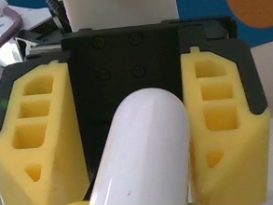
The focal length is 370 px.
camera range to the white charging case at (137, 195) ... 73 mm
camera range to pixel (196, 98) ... 121 mm
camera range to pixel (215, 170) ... 101 mm
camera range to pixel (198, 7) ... 677 mm
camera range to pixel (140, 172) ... 77 mm
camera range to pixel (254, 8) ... 669 mm
